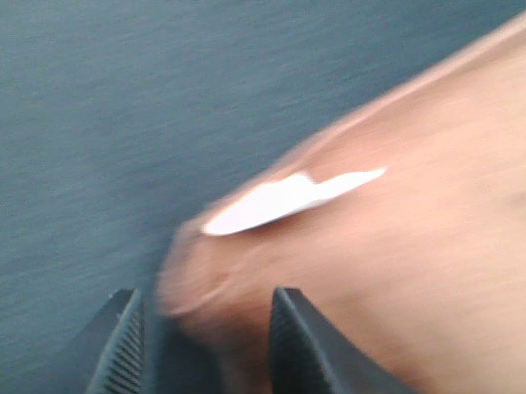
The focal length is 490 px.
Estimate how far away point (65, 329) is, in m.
0.162
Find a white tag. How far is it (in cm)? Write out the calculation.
Pixel: (278, 200)
Endpoints: (206, 223), (357, 172)
Size in the image = sqrt((357 - 206)**2 + (223 - 172)**2) = 159 px
Real size ~ 5.3 cm
Depth = focal length * real size / size in the image = 490 * 5.3 / 159 = 16.3 cm
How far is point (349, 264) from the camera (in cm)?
14.7
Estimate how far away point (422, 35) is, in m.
0.186
